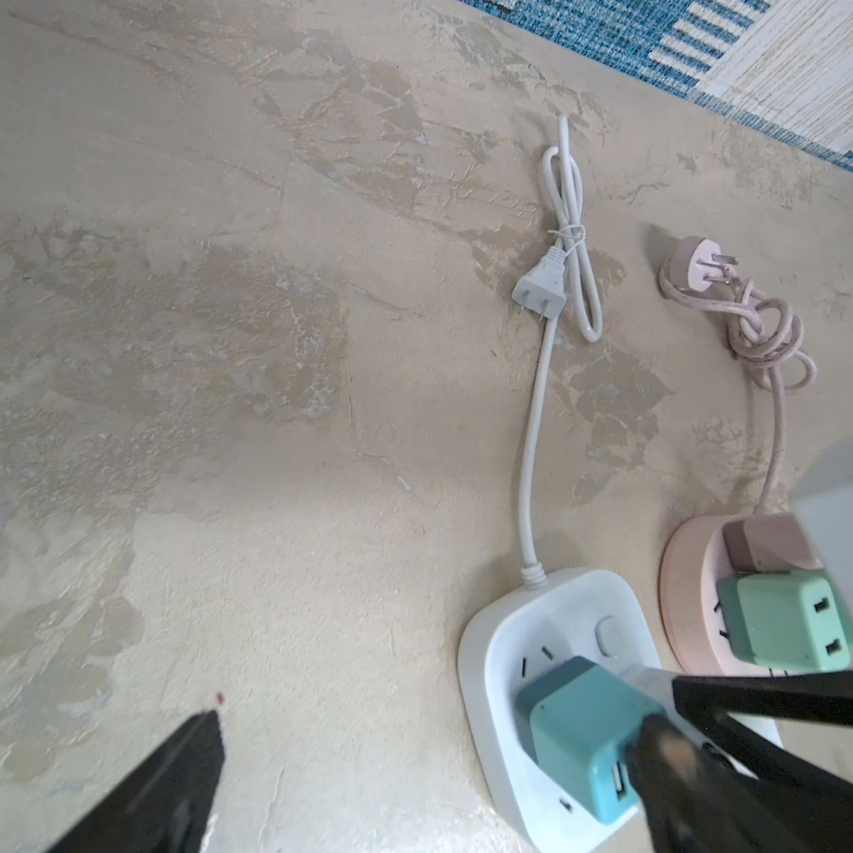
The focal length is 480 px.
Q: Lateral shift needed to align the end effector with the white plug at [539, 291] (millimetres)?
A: 70mm to the right or so.
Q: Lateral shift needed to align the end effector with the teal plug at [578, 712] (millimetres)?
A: 58mm to the right or so.
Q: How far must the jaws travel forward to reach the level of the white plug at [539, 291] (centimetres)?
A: About 22.6cm.
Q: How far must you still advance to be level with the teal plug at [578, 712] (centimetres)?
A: 5.1cm from the fingertips.
